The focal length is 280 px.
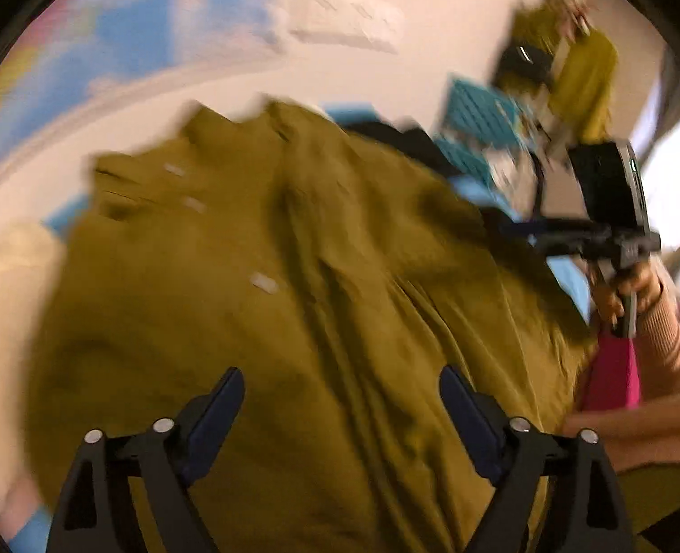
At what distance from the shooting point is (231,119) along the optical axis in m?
0.329

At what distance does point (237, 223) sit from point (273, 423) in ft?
0.574

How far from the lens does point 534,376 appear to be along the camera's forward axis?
18.7cm

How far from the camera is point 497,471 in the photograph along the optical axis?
53 mm

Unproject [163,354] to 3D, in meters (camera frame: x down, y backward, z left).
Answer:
(0.052, -0.160, 0.125)

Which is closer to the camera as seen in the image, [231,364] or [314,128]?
[231,364]

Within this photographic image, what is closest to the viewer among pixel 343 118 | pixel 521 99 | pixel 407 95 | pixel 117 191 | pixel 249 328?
pixel 249 328

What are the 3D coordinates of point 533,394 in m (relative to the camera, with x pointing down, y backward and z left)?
(0.094, -0.171, -0.160)

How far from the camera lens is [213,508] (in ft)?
0.343

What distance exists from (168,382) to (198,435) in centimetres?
11.7

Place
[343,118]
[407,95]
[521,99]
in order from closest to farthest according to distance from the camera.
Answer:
[343,118]
[407,95]
[521,99]

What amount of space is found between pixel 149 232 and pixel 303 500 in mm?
257

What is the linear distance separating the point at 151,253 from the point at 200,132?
0.187 meters

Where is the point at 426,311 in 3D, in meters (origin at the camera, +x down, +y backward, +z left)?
(0.026, -0.205, -0.067)

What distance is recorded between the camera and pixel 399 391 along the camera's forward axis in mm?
159

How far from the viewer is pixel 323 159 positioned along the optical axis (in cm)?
24.9

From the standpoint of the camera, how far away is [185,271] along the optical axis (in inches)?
8.02

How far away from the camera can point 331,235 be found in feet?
0.706

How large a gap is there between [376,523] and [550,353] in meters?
0.219

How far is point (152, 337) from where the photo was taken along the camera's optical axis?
165 mm

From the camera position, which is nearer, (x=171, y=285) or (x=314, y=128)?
(x=171, y=285)

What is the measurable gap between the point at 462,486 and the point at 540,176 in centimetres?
119.6

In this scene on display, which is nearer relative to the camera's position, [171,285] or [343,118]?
[171,285]
